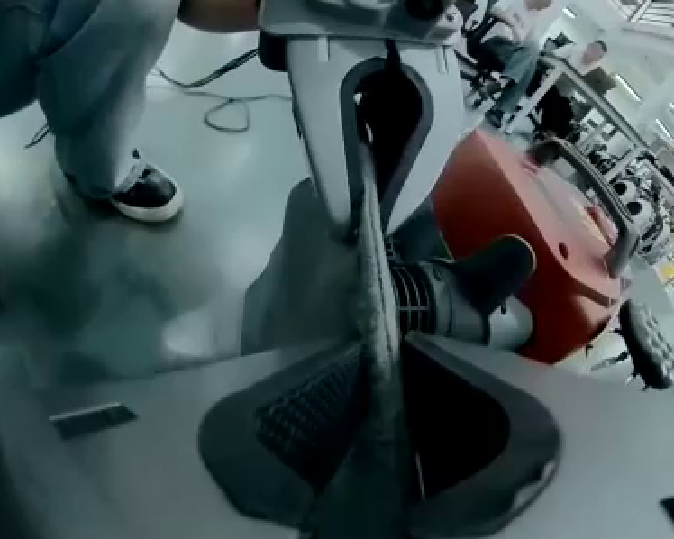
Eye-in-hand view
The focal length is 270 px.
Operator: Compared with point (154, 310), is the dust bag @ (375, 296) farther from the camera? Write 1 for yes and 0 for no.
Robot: 0
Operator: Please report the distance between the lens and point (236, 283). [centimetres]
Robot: 49.6 centimetres, roughly.
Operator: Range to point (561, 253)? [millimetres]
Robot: That's 144 millimetres.
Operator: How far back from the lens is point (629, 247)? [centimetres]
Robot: 13.7 centimetres or so.
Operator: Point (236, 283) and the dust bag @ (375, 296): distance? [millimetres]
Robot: Estimated: 431 millimetres.
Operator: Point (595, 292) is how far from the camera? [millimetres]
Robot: Depth: 139 millimetres.
